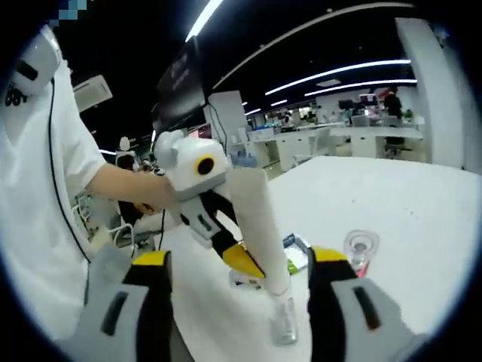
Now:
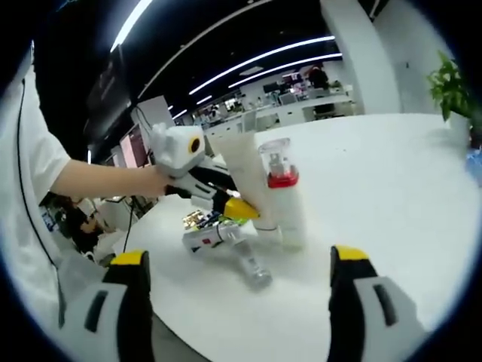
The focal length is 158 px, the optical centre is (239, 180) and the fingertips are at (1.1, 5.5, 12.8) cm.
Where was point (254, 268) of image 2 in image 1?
[287, 330]
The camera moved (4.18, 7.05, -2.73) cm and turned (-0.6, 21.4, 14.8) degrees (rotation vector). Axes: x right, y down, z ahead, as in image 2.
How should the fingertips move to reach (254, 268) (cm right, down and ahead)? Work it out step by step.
Match in image 1: (287, 330)
Lens distortion: too large to triangulate
Depth by eye ≈ 19.0 cm
Right of the camera ≈ 2.0 cm
Down from the camera ≈ 12.0 cm
From the fingertips = (right, down, depth) − fingertips = (2.0, 12.0, 19.0) − (1.1, 5.5, 12.8) = (0.9, 6.5, 6.2) cm
Between the fingers? no
